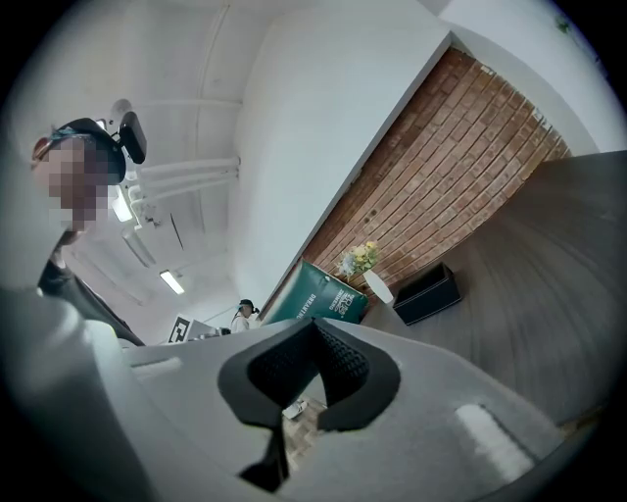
<question>Which is more close to camera, pixel (388, 233) or pixel (389, 151)?</question>
<answer>Pixel (389, 151) is nearer.</answer>
<question>Report the point-to-point distance between pixel (395, 252) and pixel (254, 257).</question>
<answer>I'd say 1.923 metres.</answer>
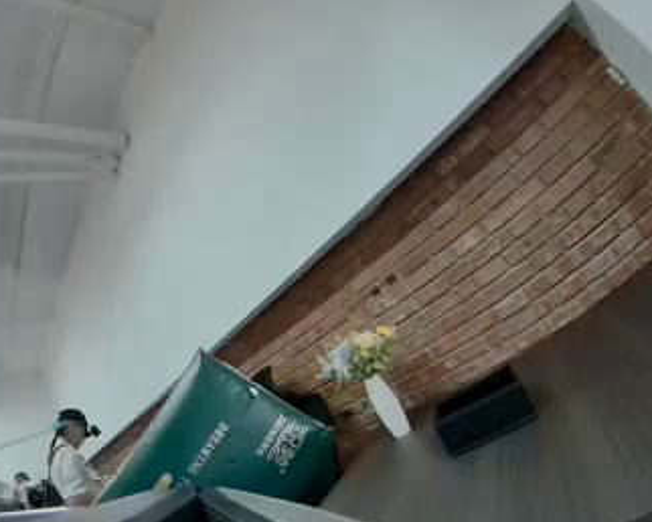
<question>Which is more close to camera, pixel (280, 346) or pixel (355, 506)?</question>
<answer>Pixel (355, 506) is nearer.</answer>
<question>Report the point-to-point distance between pixel (320, 114) and pixel (86, 81).</question>
<answer>I'd say 1.672 metres.</answer>
